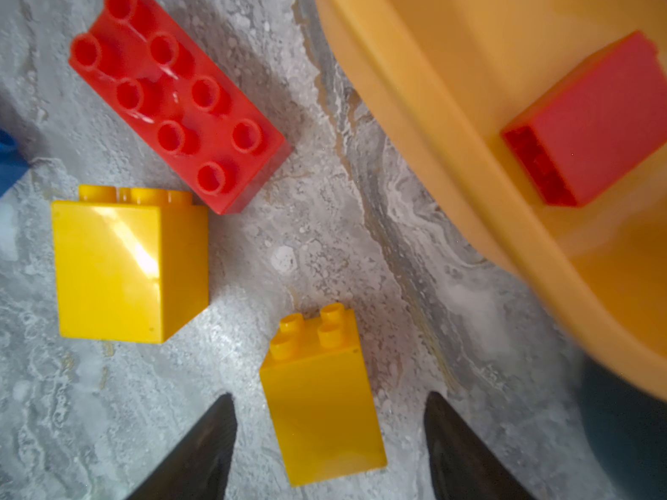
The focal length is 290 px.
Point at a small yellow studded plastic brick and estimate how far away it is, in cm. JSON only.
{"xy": [312, 370], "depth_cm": 8.6}
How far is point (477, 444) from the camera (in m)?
0.069
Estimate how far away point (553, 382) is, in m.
0.117
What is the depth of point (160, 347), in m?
0.120
